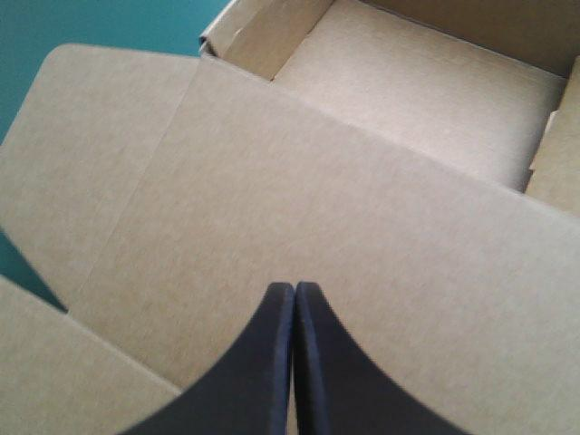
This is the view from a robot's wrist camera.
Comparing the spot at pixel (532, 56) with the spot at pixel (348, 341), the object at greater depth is the spot at pixel (532, 56).
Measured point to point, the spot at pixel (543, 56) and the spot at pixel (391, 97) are 12.7 centimetres apart.
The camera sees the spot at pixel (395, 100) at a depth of 36.9 centimetres.
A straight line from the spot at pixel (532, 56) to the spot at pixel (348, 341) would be 37.2 centimetres long.
